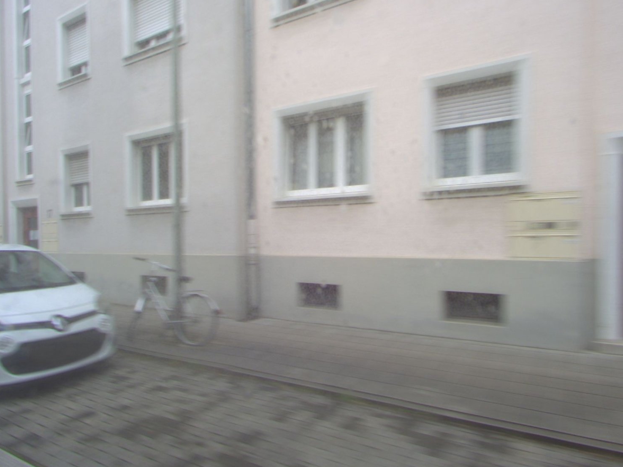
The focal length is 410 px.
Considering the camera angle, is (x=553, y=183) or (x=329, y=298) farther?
(x=329, y=298)

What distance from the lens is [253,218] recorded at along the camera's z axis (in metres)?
7.42

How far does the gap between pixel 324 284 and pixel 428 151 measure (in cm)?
259

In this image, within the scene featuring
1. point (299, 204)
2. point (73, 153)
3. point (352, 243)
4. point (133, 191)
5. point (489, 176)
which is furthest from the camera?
point (73, 153)

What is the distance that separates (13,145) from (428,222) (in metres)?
12.0

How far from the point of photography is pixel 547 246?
514 centimetres

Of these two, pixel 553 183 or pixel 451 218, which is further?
pixel 451 218

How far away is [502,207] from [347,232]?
2.27 meters

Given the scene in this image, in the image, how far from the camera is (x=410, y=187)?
6.08m

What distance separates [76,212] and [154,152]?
7.51 feet

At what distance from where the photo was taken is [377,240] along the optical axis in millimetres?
6333

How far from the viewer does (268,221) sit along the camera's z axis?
7.43m

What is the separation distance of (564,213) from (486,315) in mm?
1580

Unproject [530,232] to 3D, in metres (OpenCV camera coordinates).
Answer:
(2.77, -0.01, 5.26)

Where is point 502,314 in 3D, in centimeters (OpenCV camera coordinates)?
(255, 105, 552)

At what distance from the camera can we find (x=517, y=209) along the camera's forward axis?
17.5 ft

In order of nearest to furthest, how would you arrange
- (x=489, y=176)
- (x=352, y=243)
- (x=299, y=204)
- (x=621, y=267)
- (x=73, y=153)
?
(x=621, y=267) < (x=489, y=176) < (x=352, y=243) < (x=299, y=204) < (x=73, y=153)

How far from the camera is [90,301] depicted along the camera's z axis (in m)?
4.78

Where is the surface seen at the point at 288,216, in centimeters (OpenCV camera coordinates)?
(-39, -28, 719)

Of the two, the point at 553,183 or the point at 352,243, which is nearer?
the point at 553,183

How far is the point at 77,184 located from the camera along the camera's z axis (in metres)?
10.4

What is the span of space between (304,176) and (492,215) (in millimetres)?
3387

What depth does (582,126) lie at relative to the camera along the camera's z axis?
16.3ft
